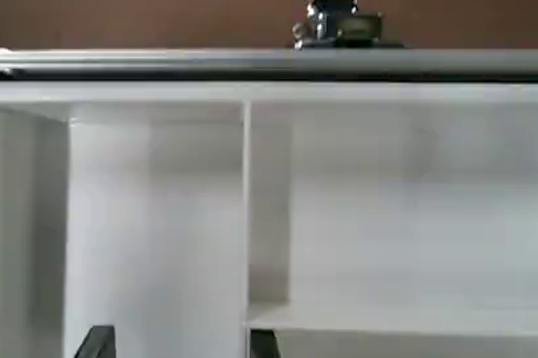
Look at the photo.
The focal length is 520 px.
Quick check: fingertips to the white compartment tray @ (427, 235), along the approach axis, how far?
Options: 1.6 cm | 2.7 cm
2.7 cm
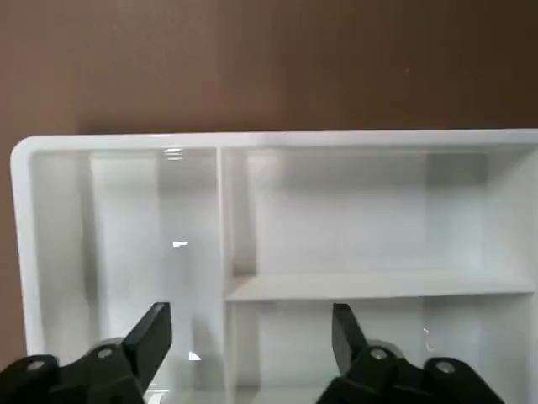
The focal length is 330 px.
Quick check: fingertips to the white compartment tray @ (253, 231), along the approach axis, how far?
2.1 cm
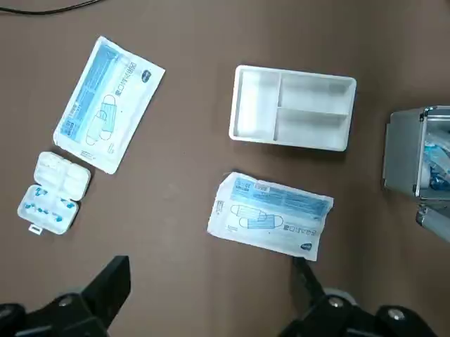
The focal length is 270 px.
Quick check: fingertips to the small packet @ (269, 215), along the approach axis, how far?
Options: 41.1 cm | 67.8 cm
41.1 cm
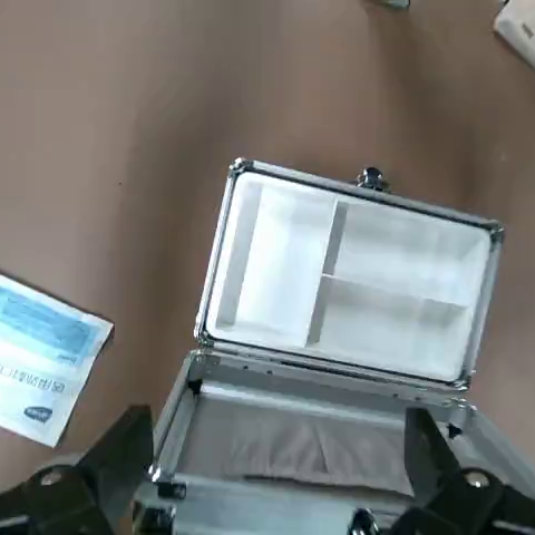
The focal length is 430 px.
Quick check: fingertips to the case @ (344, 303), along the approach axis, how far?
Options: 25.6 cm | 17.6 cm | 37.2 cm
25.6 cm
